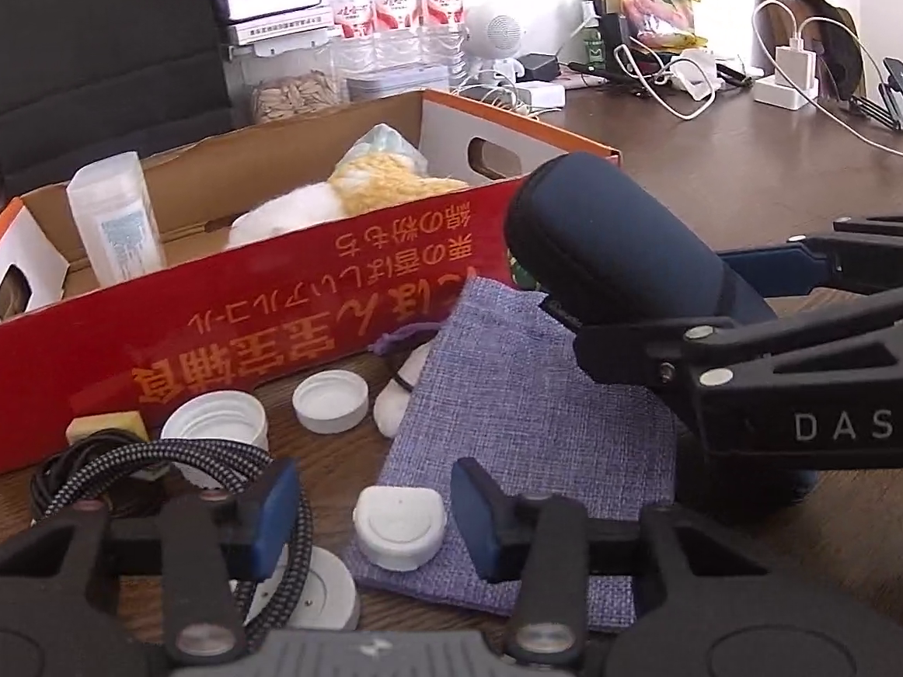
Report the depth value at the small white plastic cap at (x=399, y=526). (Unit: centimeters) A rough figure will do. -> 17
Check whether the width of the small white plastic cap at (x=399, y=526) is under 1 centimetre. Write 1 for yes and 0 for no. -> 0
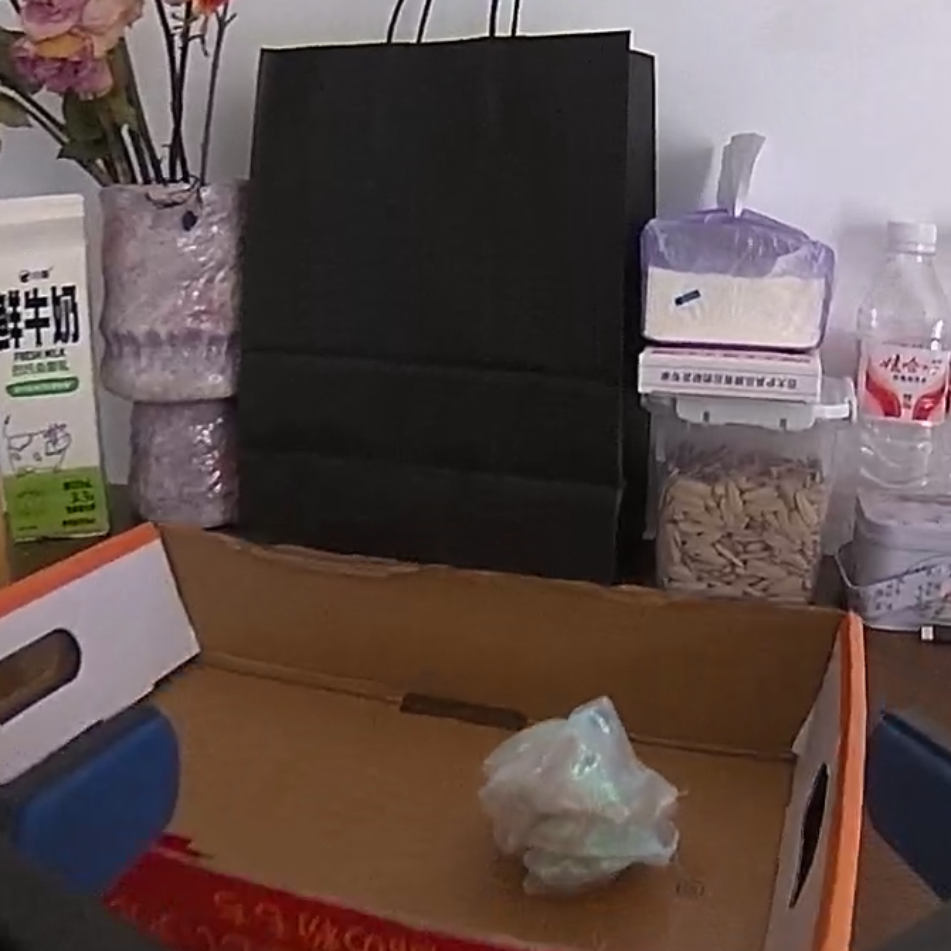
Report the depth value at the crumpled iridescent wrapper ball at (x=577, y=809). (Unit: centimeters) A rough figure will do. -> 32
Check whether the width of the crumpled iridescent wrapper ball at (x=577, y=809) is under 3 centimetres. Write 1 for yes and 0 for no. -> 0
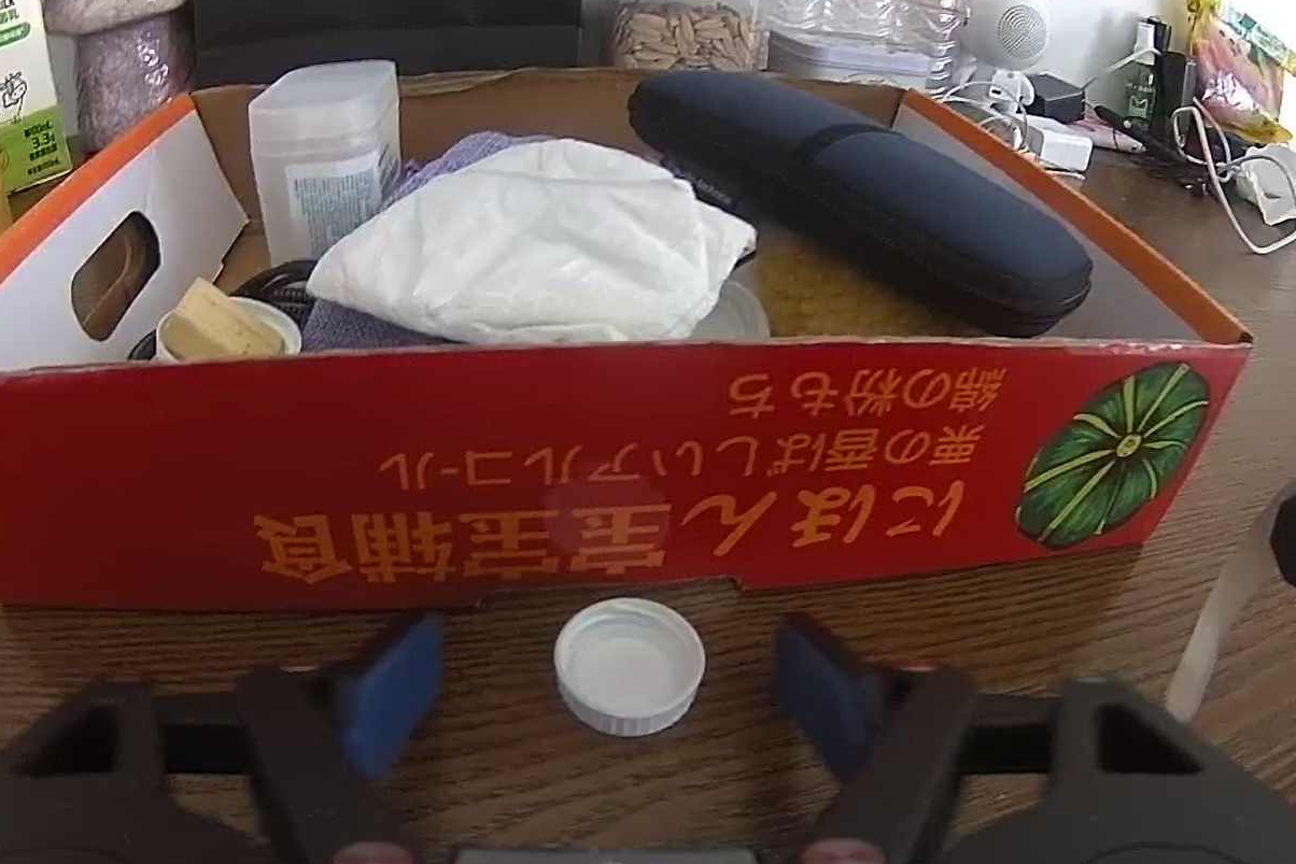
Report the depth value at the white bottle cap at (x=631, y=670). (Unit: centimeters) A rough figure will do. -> 16
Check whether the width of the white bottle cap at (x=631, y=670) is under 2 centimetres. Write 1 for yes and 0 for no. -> 0
